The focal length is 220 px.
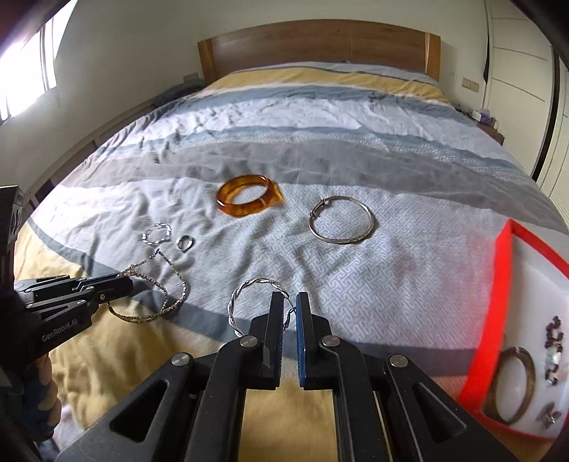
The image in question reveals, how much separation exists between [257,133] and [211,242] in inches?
12.67

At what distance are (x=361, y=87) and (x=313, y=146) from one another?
87.4 cm

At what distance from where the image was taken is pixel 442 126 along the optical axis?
483 mm

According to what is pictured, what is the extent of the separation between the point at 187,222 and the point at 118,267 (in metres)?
0.107

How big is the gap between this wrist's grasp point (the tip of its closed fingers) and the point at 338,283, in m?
0.060

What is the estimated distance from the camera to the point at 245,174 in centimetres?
30.4

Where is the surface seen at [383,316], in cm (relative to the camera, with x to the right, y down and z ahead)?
(7.2, 5.8, 15.1)

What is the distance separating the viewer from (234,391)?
51 mm

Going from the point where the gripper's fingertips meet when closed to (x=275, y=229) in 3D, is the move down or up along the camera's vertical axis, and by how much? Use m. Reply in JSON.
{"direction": "up", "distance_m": 0.050}

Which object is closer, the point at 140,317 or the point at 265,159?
the point at 140,317

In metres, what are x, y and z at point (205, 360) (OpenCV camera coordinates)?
(-0.032, 0.045, 0.069)

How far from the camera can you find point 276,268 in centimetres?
19.3

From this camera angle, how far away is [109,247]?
0.746 feet

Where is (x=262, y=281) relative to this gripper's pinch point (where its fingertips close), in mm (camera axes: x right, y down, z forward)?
(-24, -3, 55)

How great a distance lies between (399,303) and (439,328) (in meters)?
0.042

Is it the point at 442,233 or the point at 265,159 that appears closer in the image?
the point at 442,233

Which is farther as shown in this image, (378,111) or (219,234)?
(378,111)

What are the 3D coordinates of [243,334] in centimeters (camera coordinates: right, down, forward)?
(-3.5, 7.0, 15.4)

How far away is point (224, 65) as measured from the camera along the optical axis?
1.290 m

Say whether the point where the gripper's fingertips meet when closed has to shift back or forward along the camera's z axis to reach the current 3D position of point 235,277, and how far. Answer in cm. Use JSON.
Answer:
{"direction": "forward", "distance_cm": 6.3}

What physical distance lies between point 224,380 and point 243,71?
5.117ft

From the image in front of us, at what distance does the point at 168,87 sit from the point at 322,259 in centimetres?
226.3

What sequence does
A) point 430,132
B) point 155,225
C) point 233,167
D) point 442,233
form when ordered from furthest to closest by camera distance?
point 430,132
point 233,167
point 155,225
point 442,233

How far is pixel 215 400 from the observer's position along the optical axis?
4.6cm

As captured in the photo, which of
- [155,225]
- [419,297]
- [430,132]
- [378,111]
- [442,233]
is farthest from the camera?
[378,111]

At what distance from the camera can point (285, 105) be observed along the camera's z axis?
619 mm

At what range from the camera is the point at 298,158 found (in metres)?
0.324
